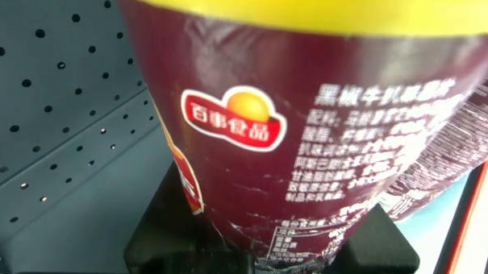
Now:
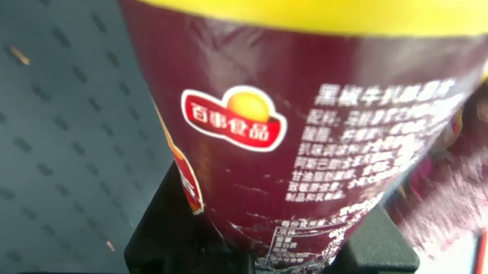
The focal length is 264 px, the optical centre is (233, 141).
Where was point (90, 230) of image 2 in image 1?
[37, 154]
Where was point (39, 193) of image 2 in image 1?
out of view
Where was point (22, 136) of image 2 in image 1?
out of view
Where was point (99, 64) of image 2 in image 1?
out of view
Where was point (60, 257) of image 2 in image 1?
[0, 180]
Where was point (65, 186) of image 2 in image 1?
out of view
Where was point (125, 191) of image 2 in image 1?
[77, 115]
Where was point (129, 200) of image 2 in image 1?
[84, 126]
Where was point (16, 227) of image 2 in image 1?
out of view
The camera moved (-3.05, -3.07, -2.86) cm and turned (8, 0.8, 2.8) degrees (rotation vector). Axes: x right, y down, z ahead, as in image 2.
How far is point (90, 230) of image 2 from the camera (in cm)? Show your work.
In image 1: (37, 154)
Lens distortion: small
Corrected for the turn = (37, 154) rotated by (-8, -0.8, -2.8) degrees = (29, 202)
Shift in x = 29 - 90 = -61 px
Pixels from centre = 29 - 233 = -204 px
Depth = (focal length · move right - pixels from centre · move ahead) / shift = (264 · (-3.05) - (-204) · (-2.86)) / (-61) = (-805.2 - 583.44) / (-61) = -1388.64 / (-61) = 22.8 cm
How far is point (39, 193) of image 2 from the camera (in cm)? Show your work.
In image 1: out of view, so can't triangulate
Depth by eye ≈ 17.5 cm
